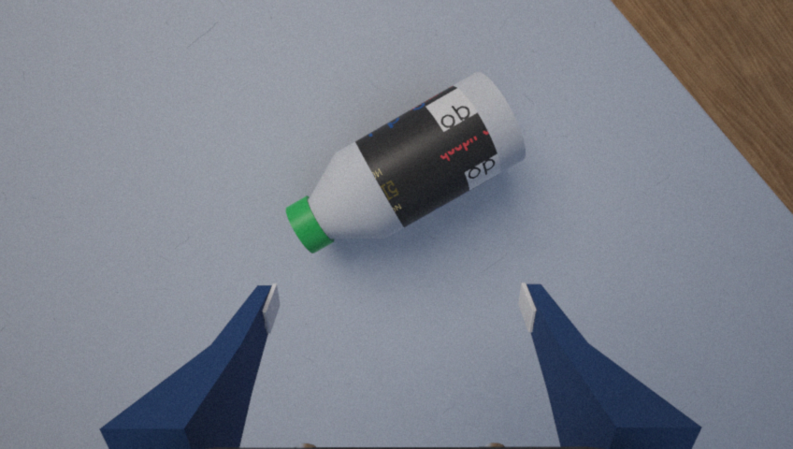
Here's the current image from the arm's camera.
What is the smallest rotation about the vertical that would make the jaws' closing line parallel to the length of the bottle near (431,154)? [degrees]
28
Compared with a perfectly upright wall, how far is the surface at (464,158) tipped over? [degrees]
85
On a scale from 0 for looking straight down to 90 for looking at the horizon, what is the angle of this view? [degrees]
20
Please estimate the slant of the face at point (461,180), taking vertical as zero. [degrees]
61
